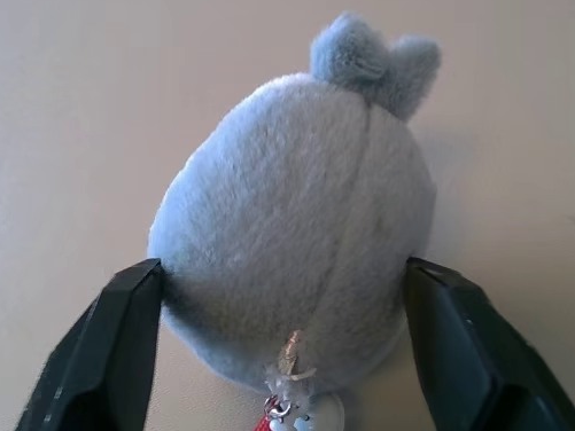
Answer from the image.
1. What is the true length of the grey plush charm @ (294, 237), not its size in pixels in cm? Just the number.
9.7
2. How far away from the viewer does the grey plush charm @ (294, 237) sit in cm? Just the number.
10.8
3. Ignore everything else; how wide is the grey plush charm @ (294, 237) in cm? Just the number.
6.7
